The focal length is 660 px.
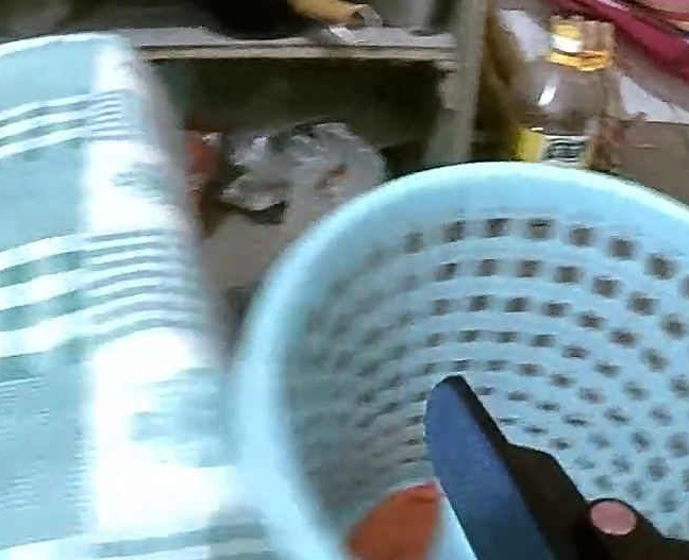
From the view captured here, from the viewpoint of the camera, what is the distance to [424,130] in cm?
98.0

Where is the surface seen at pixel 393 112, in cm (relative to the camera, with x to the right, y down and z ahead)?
(8.4, -26.7, 103.1)

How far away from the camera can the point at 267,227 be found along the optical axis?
1060 millimetres

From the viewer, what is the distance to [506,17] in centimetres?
117.7

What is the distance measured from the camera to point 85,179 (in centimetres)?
31.7

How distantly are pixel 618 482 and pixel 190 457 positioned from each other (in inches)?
10.89

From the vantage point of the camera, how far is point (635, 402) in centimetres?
34.5

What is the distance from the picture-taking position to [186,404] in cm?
22.1

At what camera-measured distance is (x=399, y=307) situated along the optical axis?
1.080ft

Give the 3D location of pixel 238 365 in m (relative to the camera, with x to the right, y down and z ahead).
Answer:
(-0.034, 0.028, 0.213)

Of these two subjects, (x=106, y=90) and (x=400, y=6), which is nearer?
(x=106, y=90)

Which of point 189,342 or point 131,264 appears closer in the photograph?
point 189,342

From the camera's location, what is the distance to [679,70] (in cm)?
122.5

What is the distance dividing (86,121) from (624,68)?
1247 millimetres

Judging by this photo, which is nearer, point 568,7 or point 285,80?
point 285,80

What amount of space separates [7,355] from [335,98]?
33.70 inches

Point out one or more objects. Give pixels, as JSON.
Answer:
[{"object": "orange wrapper", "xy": [400, 544]}]

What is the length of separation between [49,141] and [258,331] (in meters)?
0.210
